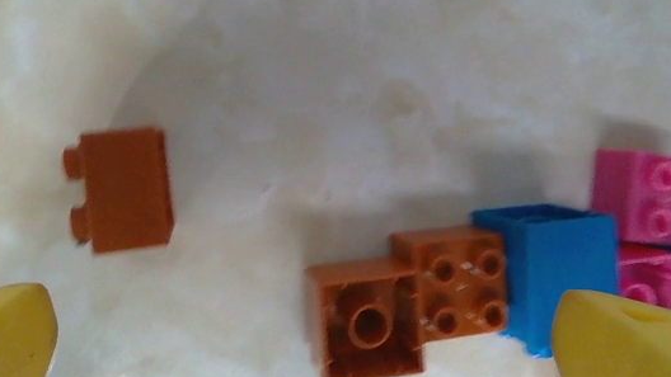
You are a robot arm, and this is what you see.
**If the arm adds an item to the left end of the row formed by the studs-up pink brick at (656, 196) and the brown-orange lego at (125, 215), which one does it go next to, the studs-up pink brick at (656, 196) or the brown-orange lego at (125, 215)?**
The brown-orange lego

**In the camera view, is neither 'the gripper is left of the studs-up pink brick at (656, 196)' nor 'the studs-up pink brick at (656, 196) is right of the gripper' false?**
Yes

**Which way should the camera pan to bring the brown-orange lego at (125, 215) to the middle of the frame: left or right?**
Left

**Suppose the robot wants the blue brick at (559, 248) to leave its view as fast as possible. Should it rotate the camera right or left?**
Left

